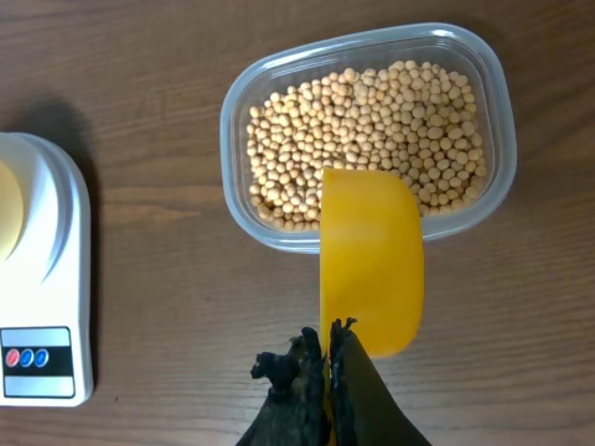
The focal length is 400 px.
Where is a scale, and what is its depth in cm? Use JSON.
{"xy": [8, 351], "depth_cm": 31.6}
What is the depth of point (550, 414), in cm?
24.5
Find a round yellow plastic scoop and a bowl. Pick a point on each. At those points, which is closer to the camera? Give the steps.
Round yellow plastic scoop: pixel (371, 233), depth ≈ 11.5 cm
Bowl: pixel (443, 43), depth ≈ 22.3 cm
Comparison: 11.5 < 22.3
Closer to the camera: round yellow plastic scoop
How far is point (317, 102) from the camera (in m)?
0.25
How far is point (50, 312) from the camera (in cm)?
30.8
